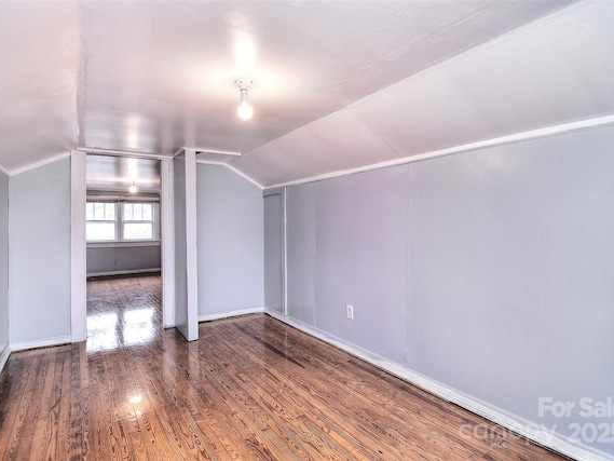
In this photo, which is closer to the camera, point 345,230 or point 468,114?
point 468,114

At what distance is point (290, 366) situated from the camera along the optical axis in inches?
132

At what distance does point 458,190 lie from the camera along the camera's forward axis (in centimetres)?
262

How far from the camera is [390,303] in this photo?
10.6 ft

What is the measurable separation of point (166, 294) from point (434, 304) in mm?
3534

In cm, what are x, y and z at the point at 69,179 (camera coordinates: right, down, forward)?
(-288, -61, 412)

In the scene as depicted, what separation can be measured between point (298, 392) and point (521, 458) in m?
1.56

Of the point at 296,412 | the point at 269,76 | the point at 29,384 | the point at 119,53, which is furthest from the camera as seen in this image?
the point at 29,384

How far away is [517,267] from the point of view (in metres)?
2.27

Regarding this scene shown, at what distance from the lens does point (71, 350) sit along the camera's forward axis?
3.83m

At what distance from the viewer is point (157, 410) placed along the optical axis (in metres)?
2.54

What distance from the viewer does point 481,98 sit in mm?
2055

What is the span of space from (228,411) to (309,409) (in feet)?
1.97

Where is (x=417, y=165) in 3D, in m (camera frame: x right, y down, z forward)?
(0.94, -0.55, 2.93)

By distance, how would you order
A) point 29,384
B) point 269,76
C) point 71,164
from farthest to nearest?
point 71,164 → point 29,384 → point 269,76

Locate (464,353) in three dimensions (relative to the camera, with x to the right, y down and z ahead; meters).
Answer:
(1.19, 0.93, 2.59)

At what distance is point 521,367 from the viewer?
2247 millimetres

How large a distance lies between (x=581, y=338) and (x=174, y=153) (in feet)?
14.8

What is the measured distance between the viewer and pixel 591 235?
1932 mm

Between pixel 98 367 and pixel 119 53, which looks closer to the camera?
pixel 119 53

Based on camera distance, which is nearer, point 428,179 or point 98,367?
point 428,179

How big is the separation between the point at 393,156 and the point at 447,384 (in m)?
1.95

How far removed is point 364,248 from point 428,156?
1.14m
